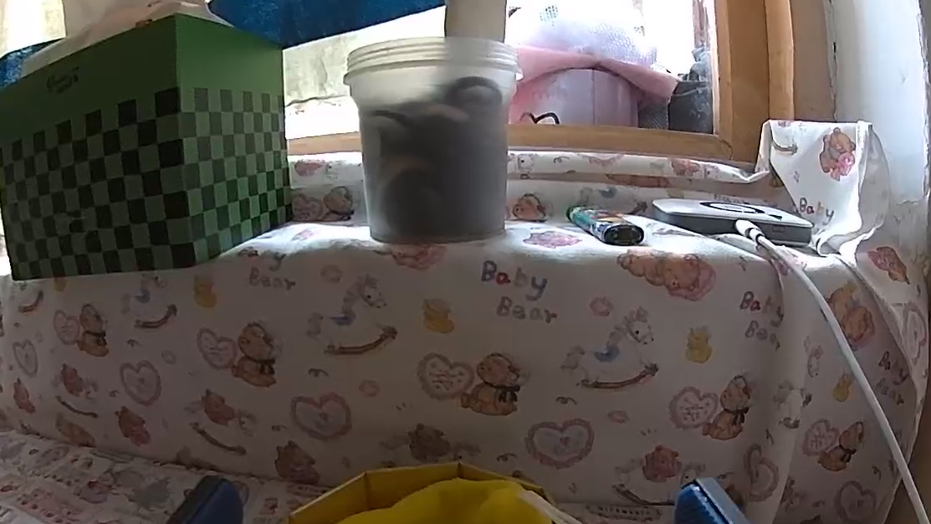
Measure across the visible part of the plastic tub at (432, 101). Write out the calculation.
True size ≈ 7.6 cm
Edge pixels: (361, 140), (506, 140)
Size in the image = 506 − 361 = 145 px
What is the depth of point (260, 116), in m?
0.291
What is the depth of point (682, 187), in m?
0.324
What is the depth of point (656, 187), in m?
0.325
